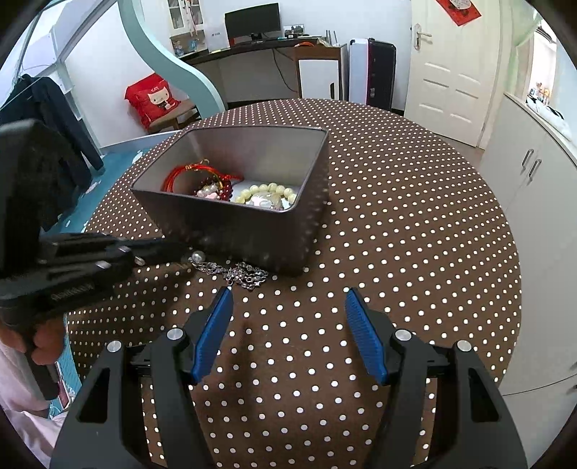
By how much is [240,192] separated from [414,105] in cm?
206.0

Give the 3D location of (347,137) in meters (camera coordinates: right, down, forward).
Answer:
(0.081, -0.134, 0.278)

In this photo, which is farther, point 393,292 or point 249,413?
point 393,292

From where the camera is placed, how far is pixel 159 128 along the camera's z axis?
1400 mm

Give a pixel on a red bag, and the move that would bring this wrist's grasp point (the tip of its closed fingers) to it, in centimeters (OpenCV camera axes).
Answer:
(155, 101), offset (-104.7, -109.0, 115.7)

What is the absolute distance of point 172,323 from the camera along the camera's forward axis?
14.7 centimetres

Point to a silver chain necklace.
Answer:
(234,271)

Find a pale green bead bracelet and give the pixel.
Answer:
(269,188)

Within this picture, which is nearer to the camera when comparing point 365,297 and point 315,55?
point 365,297

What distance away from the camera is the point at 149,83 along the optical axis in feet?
4.054

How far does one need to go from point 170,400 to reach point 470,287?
20.3 centimetres

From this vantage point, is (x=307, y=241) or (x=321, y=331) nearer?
(x=321, y=331)

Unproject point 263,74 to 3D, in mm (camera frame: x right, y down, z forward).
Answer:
(-247, -1604, 1792)

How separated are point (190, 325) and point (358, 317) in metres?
0.075

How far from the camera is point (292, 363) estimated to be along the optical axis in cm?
12.4

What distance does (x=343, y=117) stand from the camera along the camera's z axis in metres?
0.319

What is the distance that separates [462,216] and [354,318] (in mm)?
176

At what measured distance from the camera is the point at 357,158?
0.804 feet

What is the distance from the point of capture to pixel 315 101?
380mm

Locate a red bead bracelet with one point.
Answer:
(202, 177)

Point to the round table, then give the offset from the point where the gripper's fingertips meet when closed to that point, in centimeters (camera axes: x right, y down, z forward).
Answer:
(415, 235), offset (10.9, -3.7, 4.3)

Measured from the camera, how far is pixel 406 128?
28.9 cm

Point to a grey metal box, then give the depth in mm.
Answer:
(231, 231), 140 mm
